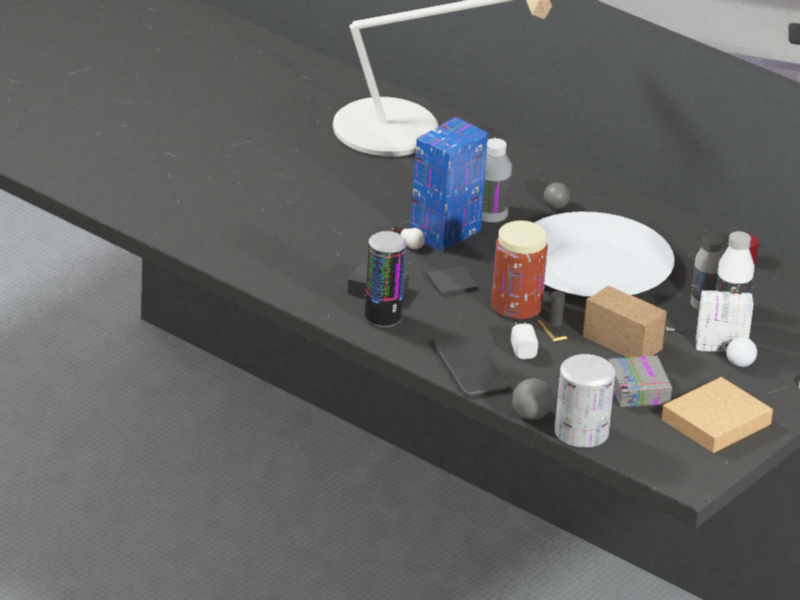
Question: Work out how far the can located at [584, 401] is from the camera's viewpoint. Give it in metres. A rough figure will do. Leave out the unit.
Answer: 5.0

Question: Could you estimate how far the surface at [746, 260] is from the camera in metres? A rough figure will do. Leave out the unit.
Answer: 5.2

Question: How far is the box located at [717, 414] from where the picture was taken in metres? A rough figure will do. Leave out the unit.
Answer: 5.1

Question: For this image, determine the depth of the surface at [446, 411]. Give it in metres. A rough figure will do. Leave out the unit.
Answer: 6.4

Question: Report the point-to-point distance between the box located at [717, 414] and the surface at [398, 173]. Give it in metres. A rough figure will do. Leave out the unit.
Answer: 0.8

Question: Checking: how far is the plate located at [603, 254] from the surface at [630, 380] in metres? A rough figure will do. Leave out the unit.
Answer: 0.4

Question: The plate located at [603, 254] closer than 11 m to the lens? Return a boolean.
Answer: True

